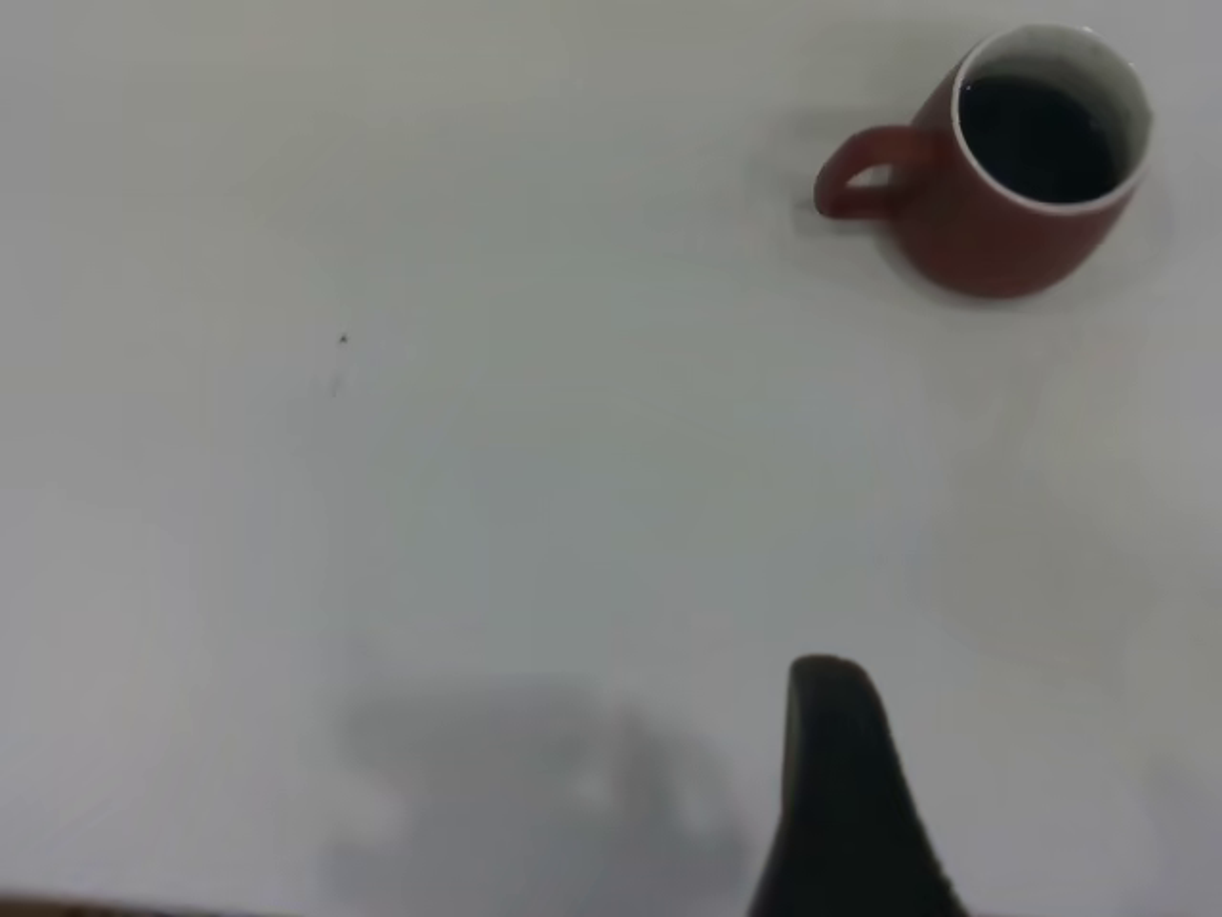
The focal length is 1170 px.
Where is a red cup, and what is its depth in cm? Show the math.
Position in the image: (982, 239)
Opposite edges: (938, 88), (1071, 270)
Size in the image = sqrt((1071 - 938)**2 + (270 - 88)**2) = 225 px
Actual size ~ 9.2 cm
Depth = focal length * actual size / size in the image = 1170 * 9.2 / 225 = 47.8 cm
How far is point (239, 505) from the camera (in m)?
0.509
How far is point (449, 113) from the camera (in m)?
0.551
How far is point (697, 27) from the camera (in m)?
0.559
